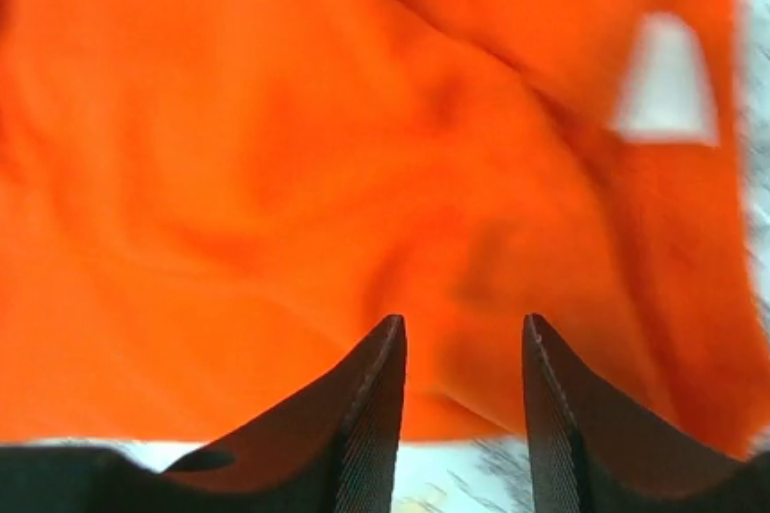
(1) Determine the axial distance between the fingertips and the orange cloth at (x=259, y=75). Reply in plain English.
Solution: 3.0 in more.
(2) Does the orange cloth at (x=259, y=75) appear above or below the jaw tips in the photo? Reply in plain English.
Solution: The orange cloth at (x=259, y=75) appears above the jaw tips in the photo.
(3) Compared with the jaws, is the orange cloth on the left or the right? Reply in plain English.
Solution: Left, judging by the image.
